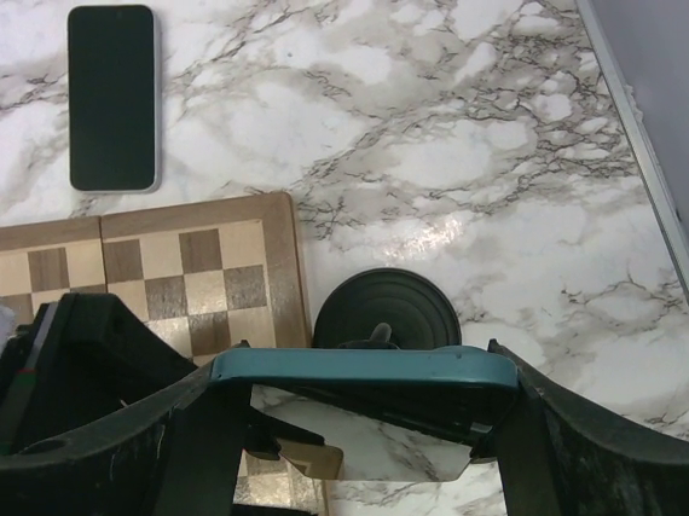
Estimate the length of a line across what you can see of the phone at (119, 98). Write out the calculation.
True span ≈ 7.2 cm
Opposite edges: (69, 98), (158, 98)
Span in pixels = 158 - 69 = 89 px
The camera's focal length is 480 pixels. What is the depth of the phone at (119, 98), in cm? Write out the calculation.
Depth = focal length * true span / span in pixels = 480 * 7.2 / 89 = 38.8 cm
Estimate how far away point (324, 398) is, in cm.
12.5
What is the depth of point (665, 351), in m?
0.37
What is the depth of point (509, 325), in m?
0.37
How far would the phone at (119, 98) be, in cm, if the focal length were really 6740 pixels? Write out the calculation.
Depth = focal length * true span / span in pixels = 6740 * 7.2 / 89 = 545.3 cm
